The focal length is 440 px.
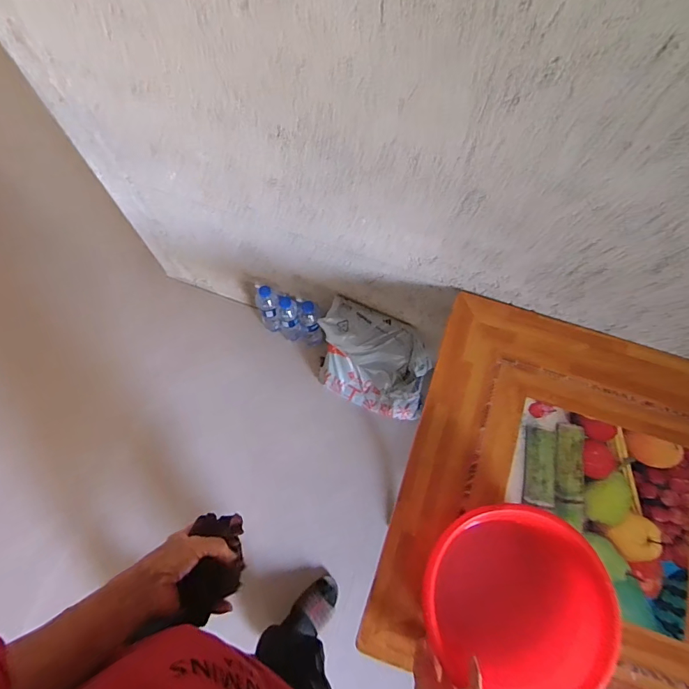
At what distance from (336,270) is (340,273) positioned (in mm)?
12

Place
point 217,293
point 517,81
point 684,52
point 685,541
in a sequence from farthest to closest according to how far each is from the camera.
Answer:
point 217,293 → point 685,541 → point 517,81 → point 684,52

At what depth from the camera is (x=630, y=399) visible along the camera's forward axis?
0.84 m

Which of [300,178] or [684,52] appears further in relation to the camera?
[300,178]

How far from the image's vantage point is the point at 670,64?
435 millimetres

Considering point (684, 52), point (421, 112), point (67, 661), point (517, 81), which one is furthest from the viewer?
point (421, 112)

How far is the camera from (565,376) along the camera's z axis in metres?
0.85

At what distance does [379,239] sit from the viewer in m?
0.86

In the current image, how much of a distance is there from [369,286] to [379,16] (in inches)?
24.13

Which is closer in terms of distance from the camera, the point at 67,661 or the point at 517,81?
the point at 67,661

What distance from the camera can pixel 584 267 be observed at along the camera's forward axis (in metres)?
0.73

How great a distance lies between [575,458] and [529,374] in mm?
170

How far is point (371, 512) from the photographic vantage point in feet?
4.07

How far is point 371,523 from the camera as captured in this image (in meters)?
1.23

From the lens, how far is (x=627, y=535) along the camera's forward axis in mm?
754

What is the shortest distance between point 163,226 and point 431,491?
0.93 meters

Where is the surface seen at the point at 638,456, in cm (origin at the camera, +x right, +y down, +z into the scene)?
(54.0, 20.6, 80.6)

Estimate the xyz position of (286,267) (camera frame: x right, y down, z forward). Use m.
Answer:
(-0.145, -0.194, 1.105)

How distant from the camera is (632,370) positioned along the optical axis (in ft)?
2.78

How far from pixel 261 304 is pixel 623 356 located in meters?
0.89

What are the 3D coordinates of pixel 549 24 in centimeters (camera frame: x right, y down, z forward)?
(20.5, -32.1, 43.9)

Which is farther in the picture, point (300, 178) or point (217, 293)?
point (217, 293)

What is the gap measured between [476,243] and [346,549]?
902 millimetres
